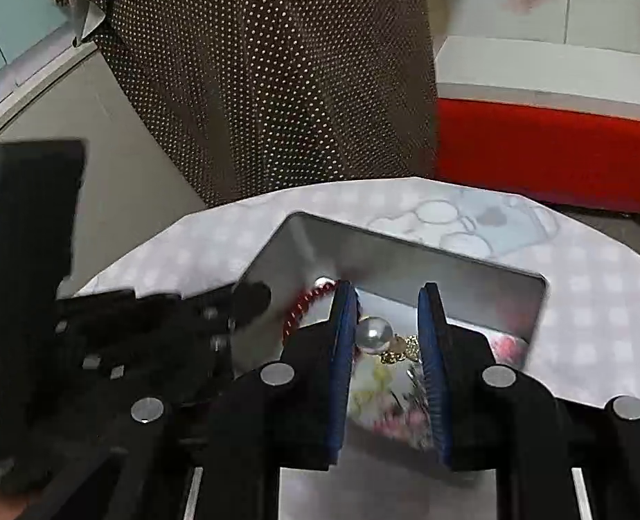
The estimated depth of the surface at (611, 75) from the camera is 83cm.
The camera is separated from the tin near (385, 254) by 23cm.
Seen from the camera, the surface at (343, 119) lies at a depth of 68cm.
